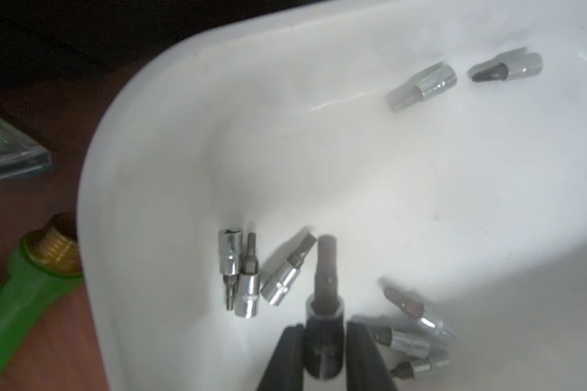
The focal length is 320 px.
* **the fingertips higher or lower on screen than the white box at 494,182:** lower
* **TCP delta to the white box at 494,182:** 8.5 cm to the right / 0.2 cm up / 7.7 cm forward
